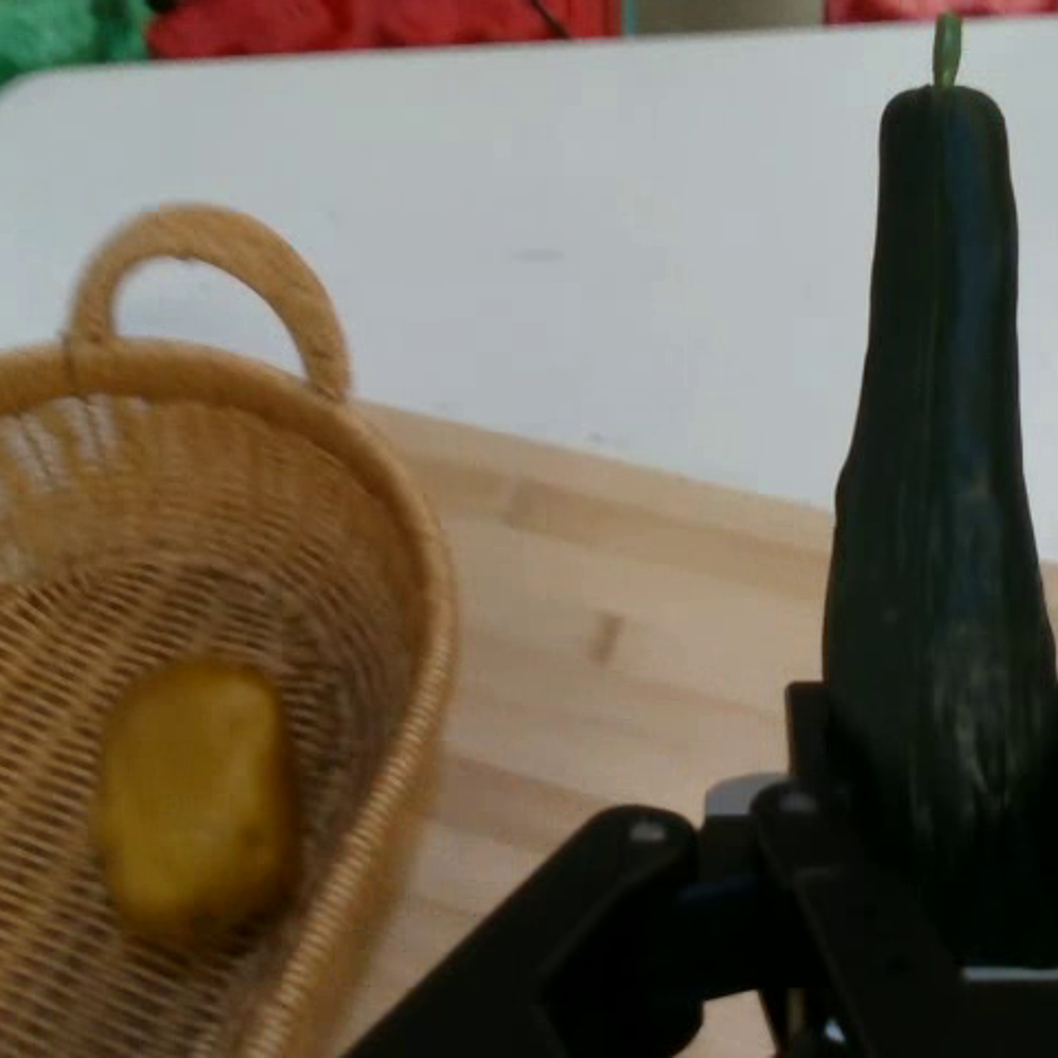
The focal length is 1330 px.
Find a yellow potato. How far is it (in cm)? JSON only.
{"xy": [188, 807], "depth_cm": 38.4}
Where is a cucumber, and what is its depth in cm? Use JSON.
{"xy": [944, 549], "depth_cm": 16.7}
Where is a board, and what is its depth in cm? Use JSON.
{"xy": [642, 662], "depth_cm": 47.8}
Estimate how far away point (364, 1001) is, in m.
0.41
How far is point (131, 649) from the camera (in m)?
0.48
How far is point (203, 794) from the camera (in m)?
0.39
